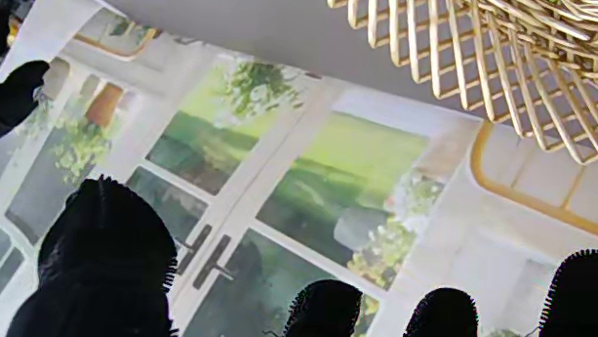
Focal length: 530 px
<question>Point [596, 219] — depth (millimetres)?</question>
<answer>446 mm</answer>
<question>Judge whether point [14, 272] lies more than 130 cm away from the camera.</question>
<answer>No</answer>
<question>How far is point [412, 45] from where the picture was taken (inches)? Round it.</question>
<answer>10 in</answer>
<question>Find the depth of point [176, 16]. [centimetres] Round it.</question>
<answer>80 cm</answer>
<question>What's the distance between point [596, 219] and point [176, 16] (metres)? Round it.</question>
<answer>0.62 m</answer>
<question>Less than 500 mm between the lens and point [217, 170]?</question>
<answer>No</answer>
